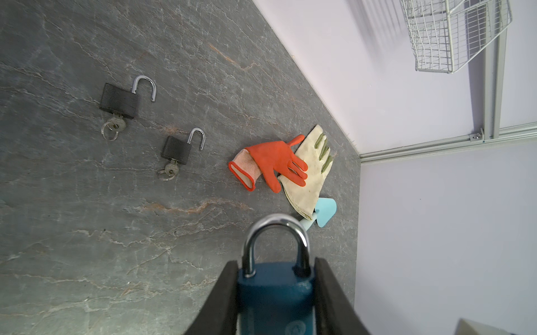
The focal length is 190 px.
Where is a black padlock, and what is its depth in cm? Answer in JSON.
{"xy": [176, 151], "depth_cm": 25.6}
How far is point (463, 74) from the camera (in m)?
0.493
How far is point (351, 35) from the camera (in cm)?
48.0
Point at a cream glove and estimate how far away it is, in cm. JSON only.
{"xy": [303, 196], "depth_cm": 45.8}
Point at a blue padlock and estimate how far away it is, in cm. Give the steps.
Position in the image: (275, 293)
Edges: (238, 274), (314, 274)
Size in the image = 314 − 238 = 76 px
True size ≈ 3.4 cm
Depth = focal length × true size / size in the image = 190 × 3.4 / 76 = 8.5 cm
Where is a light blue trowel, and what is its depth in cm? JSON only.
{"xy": [325, 207], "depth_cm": 51.2}
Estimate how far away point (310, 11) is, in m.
0.455
